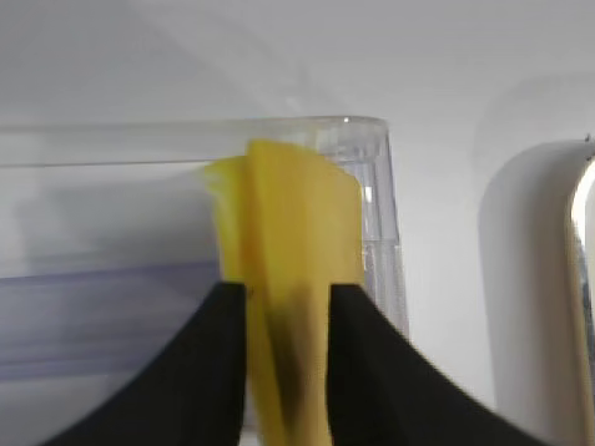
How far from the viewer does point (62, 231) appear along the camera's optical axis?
0.690 ft

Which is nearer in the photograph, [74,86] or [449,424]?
[449,424]

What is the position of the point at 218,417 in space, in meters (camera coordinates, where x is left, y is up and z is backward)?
(0.010, -0.026, -0.083)

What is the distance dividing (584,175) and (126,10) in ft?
0.533

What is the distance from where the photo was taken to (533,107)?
0.215 meters

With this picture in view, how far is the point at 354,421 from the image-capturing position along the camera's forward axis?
0.091 m

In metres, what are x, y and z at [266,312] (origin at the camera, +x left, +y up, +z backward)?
(0.006, -0.018, -0.127)

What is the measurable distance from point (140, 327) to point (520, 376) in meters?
0.131

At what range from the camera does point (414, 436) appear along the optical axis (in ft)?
0.226

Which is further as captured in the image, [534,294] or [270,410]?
[534,294]

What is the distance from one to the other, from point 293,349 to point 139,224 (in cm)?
10.2

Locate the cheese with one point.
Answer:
(292, 228)

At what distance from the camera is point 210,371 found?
0.085 m

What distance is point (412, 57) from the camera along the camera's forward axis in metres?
0.214

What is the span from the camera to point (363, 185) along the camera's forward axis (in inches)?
8.35

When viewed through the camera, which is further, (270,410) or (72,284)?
(72,284)

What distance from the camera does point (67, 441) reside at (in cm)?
6.7

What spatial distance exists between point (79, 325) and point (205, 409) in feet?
0.491
